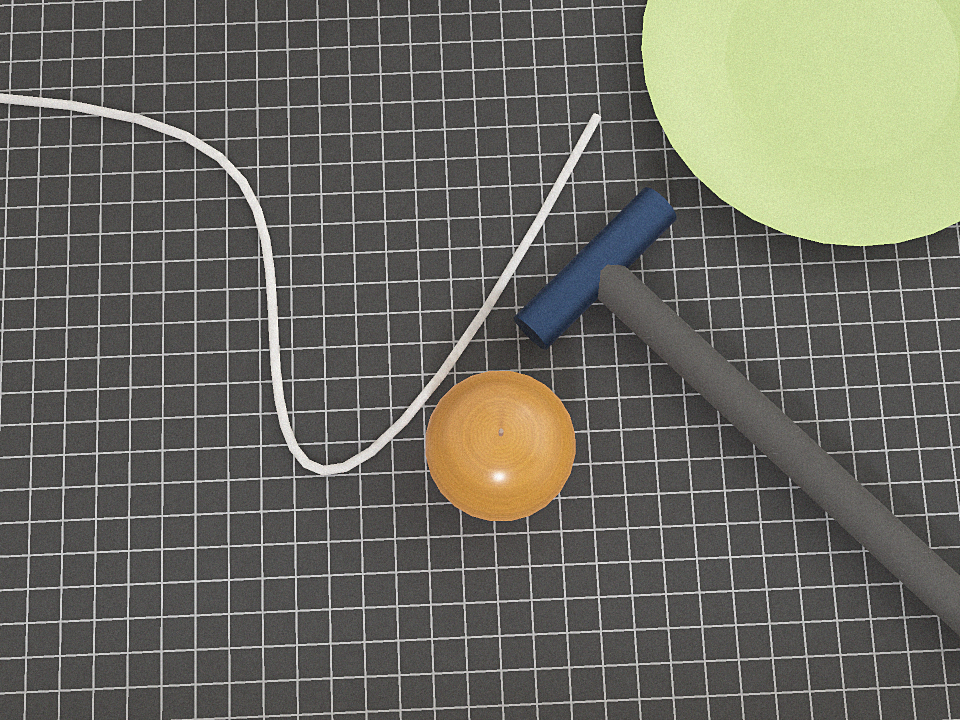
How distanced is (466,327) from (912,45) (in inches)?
12.79

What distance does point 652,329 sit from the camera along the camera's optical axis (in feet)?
2.604

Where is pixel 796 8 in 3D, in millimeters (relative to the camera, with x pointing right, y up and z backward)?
(195, 217, -858)

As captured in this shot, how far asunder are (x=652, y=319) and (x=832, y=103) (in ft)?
0.600

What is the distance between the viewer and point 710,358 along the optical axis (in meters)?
0.789

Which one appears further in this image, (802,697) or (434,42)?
(434,42)

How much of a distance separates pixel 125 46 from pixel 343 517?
1.060 ft

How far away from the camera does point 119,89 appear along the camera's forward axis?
85.3 cm

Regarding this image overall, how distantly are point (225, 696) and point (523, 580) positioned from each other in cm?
17.8

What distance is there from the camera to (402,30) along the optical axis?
86.0 cm

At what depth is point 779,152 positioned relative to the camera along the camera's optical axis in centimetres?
83.7

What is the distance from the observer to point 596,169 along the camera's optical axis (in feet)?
2.755

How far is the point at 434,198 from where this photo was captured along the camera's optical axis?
2.744ft

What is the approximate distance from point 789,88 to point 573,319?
200mm

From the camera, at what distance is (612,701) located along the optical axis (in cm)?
77.2

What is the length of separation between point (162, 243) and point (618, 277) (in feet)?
0.893

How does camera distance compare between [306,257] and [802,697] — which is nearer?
[802,697]

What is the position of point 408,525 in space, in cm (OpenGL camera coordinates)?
(-4.1, -9.4, -79.4)

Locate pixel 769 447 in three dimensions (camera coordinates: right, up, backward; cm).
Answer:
(16.3, -4.9, -78.2)

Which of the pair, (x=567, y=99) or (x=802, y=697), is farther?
(x=567, y=99)

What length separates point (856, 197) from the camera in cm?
82.4
